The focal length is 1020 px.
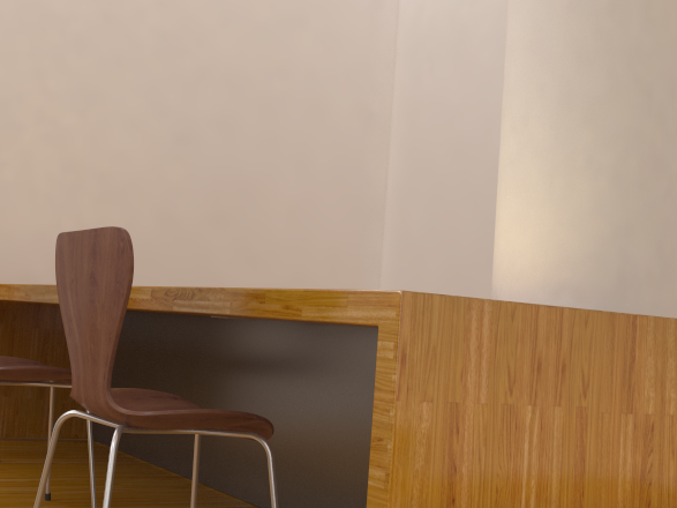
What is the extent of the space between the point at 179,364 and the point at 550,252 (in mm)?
1786

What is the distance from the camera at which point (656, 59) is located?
2.28m

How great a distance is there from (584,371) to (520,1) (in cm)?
116

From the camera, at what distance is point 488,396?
1439 millimetres

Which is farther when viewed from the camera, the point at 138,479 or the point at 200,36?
the point at 200,36

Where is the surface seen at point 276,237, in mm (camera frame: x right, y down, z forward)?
(-333, -90, 5446)

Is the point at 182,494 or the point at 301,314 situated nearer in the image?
the point at 301,314

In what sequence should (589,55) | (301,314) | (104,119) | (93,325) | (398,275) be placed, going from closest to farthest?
(301,314) < (93,325) < (589,55) < (104,119) < (398,275)

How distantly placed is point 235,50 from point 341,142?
0.80m

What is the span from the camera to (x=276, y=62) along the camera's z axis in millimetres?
5468

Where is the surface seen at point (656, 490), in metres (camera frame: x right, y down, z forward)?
(0.49, 0.36, 1.62)

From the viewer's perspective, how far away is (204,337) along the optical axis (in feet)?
11.5

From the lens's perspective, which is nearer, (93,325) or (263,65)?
(93,325)

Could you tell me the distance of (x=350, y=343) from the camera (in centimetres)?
276

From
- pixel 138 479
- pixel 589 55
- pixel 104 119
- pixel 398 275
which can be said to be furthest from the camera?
pixel 398 275

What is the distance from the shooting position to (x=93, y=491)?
259 cm

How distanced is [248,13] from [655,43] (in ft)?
11.2

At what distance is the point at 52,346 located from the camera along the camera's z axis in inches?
168

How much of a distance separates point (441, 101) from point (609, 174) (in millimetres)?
3318

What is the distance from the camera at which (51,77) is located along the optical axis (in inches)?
189

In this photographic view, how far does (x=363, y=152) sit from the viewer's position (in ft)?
18.9

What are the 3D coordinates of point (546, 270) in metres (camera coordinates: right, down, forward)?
(0.45, 0.04, 2.27)

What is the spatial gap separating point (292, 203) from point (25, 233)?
145 centimetres
